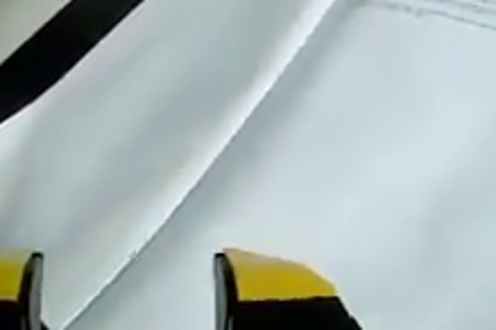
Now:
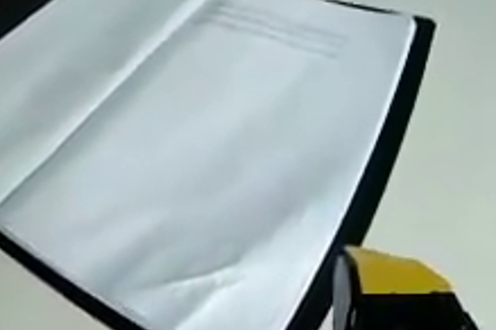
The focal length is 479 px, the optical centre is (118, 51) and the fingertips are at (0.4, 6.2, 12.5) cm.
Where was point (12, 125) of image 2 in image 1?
[111, 173]
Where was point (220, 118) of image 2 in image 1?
[420, 154]
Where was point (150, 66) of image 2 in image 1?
[298, 74]
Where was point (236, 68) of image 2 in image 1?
[424, 68]
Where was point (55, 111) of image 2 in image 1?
[173, 150]
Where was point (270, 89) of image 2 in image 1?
[482, 96]
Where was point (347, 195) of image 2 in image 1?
out of view
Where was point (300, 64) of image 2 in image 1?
out of view
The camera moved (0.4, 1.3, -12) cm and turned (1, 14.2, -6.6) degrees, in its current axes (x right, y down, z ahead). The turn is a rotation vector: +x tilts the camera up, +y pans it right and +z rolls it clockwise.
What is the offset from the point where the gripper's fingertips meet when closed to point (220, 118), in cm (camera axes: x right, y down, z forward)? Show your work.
Match in image 1: (420, 154)
Lens distortion: too large to triangulate
Depth by eye: about 30.4 cm
Right of the camera: about 6.7 cm
Down from the camera: about 4.4 cm
Offset = (right, down, depth) - fingertips = (6.7, 4.4, 30.4) - (0.4, 6.2, 12.5) = (6.3, -1.8, 17.9) cm
Between the fingers? no
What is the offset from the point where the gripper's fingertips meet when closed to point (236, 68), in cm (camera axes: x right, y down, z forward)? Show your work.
Match in image 1: (424, 68)
Lens distortion: too large to triangulate
Depth by eye: about 33.9 cm
Right of the camera: about 8.6 cm
Down from the camera: about 1.3 cm
Offset = (right, down, depth) - fingertips = (8.6, 1.3, 33.9) - (0.4, 6.2, 12.5) = (8.2, -4.9, 21.4) cm
Between the fingers? no
